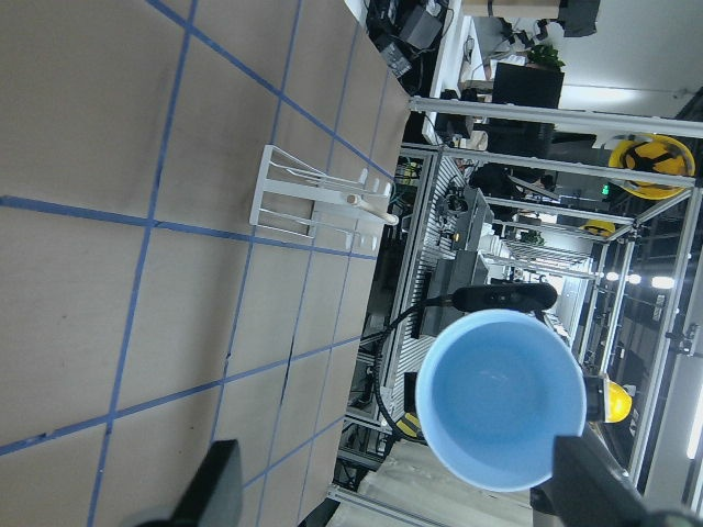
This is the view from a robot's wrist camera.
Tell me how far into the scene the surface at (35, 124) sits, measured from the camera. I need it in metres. 0.460m, roughly.
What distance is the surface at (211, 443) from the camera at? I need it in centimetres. 85.3cm, roughly.
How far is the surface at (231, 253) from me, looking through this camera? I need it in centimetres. It's about 79.4cm away.
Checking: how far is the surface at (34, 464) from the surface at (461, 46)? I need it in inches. Around 89.5in, point to point.
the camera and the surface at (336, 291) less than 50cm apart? No
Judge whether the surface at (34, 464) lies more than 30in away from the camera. No
